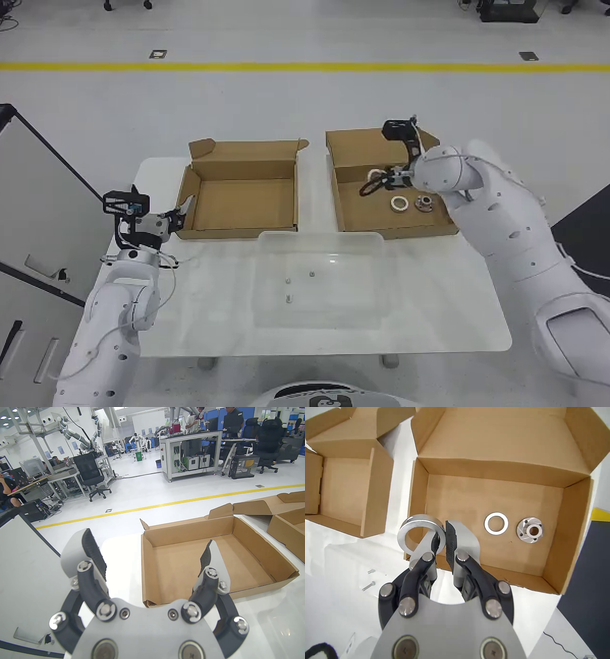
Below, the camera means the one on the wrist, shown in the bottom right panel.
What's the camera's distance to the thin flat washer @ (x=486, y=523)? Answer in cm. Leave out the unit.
26.1
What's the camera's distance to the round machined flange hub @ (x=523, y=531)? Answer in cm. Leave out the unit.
24.6
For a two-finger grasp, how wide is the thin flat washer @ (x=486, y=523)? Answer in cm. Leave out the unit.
5.3
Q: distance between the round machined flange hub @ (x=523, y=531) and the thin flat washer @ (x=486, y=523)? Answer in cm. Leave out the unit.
8.2
